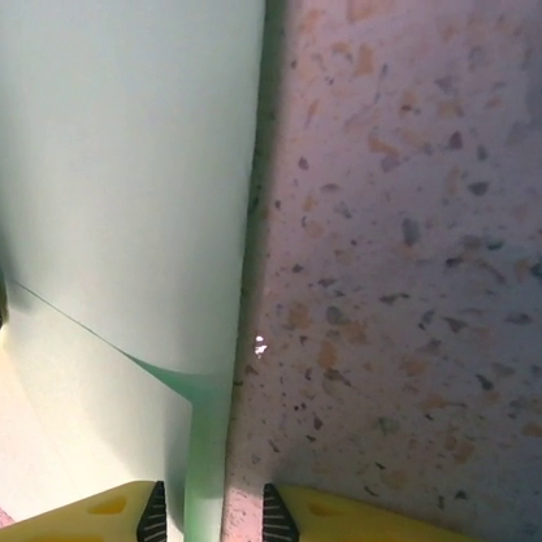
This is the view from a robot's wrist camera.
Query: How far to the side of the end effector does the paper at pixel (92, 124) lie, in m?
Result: Roughly 0.022 meters to the left.
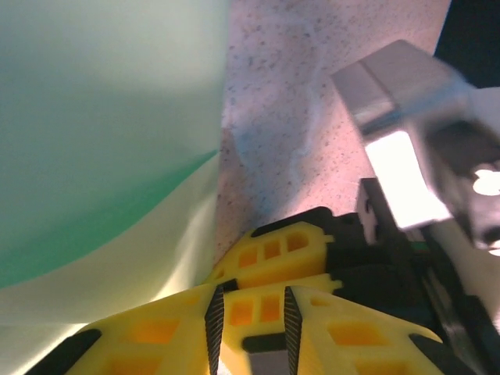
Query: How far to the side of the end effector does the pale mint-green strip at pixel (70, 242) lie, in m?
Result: Roughly 0.047 meters to the left.
